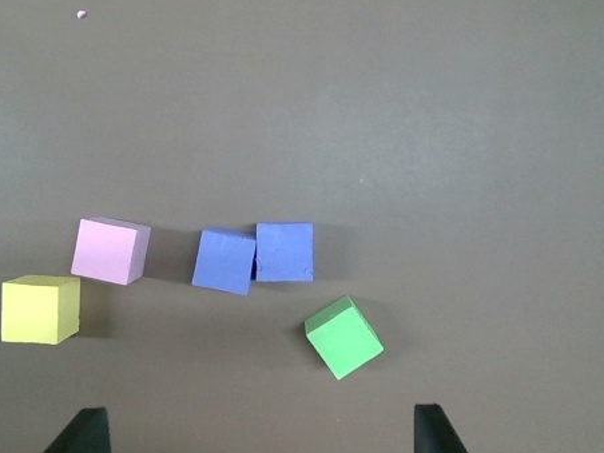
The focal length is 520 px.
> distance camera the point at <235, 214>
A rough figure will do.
23 in
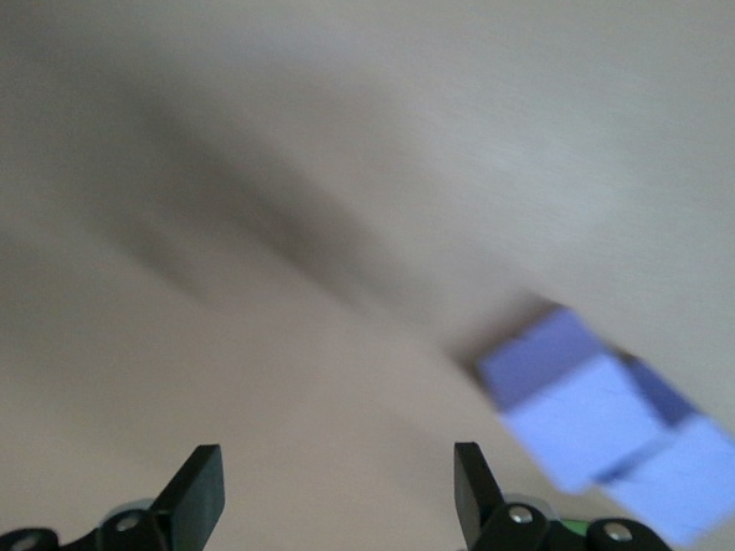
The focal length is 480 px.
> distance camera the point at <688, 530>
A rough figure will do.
9 in
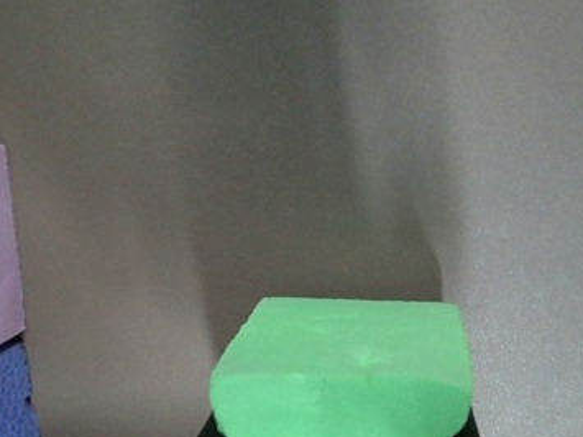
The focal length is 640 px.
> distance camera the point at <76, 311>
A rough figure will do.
9 in
